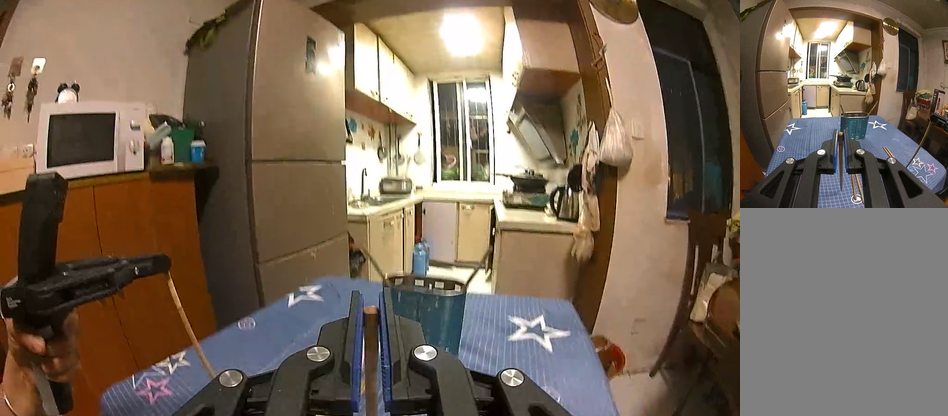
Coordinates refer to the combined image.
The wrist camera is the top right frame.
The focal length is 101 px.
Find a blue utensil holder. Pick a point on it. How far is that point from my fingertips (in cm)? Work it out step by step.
Where the fingertips would meet: at (840, 134), depth: about 13.1 cm
Blue utensil holder: at (854, 125), depth: about 49.9 cm
Forward = object depth - fingertip depth = 49.9 - 13.1 = 36.8 cm
Right of the fingertips: about 6.8 cm
Down from the fingertips: about 4.8 cm
Straight-line distance = sqrt(forward^2 + right^2 + down^2) = sqrt(36.8^2 + 6.8^2 + 4.8^2) = 37.7 cm
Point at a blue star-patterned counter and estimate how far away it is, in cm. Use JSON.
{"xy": [807, 141], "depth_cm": 49.5}
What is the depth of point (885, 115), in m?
1.670
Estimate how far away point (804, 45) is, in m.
2.787
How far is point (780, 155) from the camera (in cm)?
36.2
